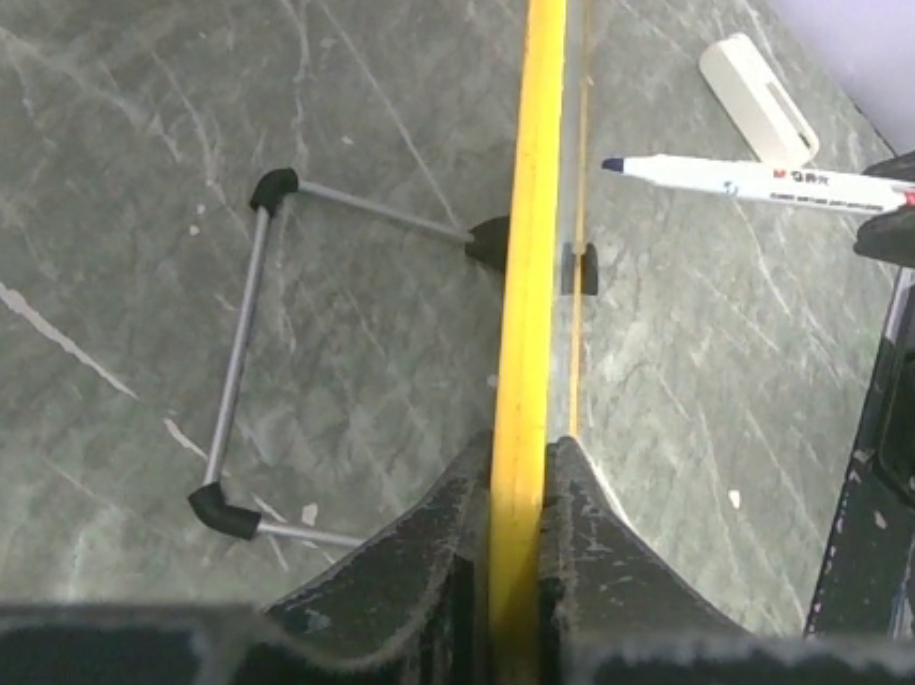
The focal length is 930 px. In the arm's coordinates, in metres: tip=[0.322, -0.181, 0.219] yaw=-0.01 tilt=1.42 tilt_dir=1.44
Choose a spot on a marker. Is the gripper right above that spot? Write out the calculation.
Marker: at (811, 189)
Going straight down, the gripper lands at: (157, 644)
Gap right in the picture ≈ 0.084 m
Gap up in the picture ≈ 0.092 m
Picture right, in the arm's axes = (cos(yaw), sin(yaw)) = (cos(-0.01), sin(-0.01)) = (1.000, -0.010)
Picture up, in the arm's axes = (-sin(yaw), cos(yaw)) = (0.010, 1.000)
Move = gap right * picture right + gap up * picture up = 0.084 * (1.000, -0.010) + 0.092 * (0.010, 1.000) = (0.085, 0.091) m
Goal = tip + move = (0.322, -0.181) + (0.085, 0.091) = (0.407, -0.090) m
Distance to move = sqrt(0.085^2 + 0.091^2) = 0.125 m
Lined up (within 0.02 m)? 0.125 >= 0.02, so no
